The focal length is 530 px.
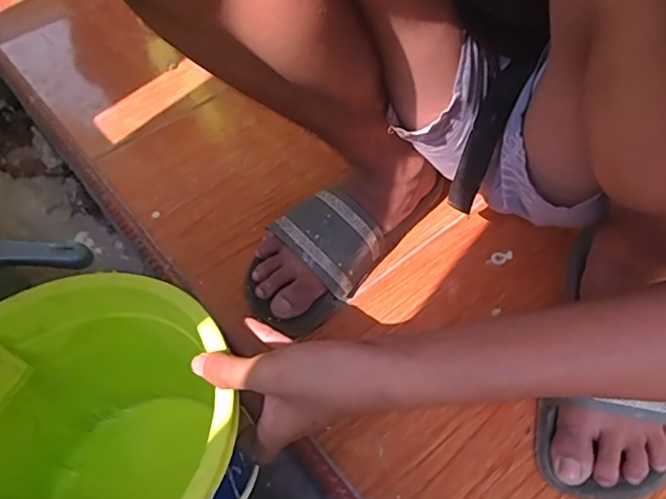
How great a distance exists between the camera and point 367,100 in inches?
14.84

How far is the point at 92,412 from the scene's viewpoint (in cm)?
50.1

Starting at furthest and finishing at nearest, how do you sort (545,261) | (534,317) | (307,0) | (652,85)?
(545,261) > (534,317) > (307,0) > (652,85)

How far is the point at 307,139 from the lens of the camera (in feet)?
2.312

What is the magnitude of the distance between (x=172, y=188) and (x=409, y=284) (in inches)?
12.98

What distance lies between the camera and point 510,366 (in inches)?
11.11

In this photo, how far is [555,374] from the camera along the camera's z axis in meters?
0.275

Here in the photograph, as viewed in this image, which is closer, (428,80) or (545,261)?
(428,80)

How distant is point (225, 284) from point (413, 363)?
31.7 centimetres

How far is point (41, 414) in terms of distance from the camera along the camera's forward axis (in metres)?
0.459

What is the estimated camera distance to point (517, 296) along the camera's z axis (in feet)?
1.727

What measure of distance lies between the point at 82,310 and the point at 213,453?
17.1cm

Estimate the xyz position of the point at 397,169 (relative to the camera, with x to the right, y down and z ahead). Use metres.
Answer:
(0.063, -0.075, 0.501)

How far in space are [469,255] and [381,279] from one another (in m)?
0.101

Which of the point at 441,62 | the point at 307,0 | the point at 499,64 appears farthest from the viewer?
the point at 499,64

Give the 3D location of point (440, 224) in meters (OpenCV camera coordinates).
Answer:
(0.124, -0.028, 0.597)

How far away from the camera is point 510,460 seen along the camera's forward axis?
43.1cm

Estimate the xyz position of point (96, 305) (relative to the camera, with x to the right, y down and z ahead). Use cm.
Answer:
(-17.8, 4.3, 40.8)

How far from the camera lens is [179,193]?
67.3 centimetres

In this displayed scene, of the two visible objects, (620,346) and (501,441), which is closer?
(620,346)

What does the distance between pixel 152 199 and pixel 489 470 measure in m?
0.493

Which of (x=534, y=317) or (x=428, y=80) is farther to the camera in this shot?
(x=428, y=80)

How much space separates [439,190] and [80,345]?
39.7 centimetres
